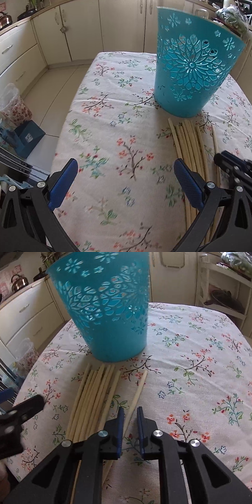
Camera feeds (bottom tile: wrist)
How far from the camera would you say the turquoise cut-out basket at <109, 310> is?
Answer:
About 0.108m.
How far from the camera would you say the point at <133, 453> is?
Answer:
About 0.102m.
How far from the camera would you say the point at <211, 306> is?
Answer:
About 0.495m.
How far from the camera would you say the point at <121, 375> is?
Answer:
About 0.164m.
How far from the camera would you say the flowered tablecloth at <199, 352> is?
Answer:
About 0.164m.
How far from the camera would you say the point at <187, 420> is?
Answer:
About 0.111m.
